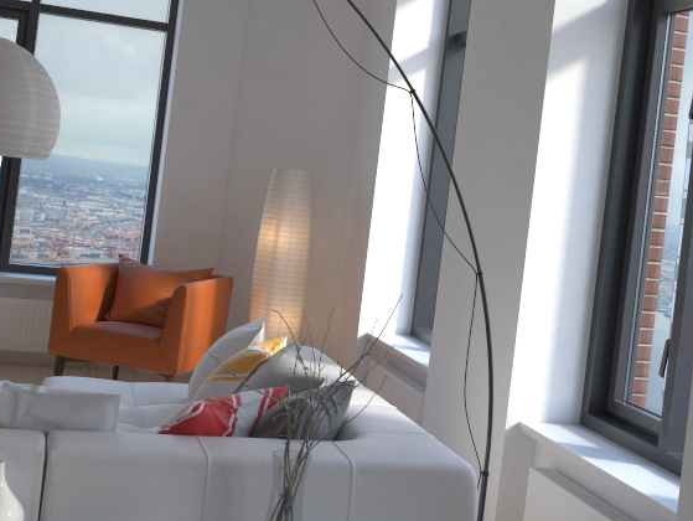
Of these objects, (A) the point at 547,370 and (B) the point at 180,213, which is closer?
(A) the point at 547,370

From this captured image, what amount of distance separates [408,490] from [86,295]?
13.6 ft

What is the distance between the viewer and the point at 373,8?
7.17 metres

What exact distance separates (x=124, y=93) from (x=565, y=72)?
4.40 metres

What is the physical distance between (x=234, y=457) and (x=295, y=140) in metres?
4.68

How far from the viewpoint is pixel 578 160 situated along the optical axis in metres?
4.59

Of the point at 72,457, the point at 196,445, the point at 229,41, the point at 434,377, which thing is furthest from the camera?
the point at 229,41

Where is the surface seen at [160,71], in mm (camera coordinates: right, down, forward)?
(-1374, -1400, 8134)

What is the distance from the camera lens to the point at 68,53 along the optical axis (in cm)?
796

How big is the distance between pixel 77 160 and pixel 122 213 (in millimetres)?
501

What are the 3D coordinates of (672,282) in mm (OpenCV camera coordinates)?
(1294, 87, 4321)

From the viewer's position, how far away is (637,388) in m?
4.51

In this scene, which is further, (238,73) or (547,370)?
(238,73)

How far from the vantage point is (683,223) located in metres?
4.05

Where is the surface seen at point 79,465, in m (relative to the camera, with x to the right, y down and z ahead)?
(-0.70, 0.54, 2.99)

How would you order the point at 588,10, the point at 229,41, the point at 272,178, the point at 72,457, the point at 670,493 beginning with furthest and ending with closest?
1. the point at 229,41
2. the point at 272,178
3. the point at 588,10
4. the point at 670,493
5. the point at 72,457

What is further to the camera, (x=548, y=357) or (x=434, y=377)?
(x=434, y=377)

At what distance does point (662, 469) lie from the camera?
4045 mm

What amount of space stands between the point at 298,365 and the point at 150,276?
10.3ft

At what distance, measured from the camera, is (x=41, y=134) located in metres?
3.97

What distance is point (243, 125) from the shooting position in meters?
7.81

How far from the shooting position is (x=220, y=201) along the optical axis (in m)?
7.88

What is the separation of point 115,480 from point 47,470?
0.18 m
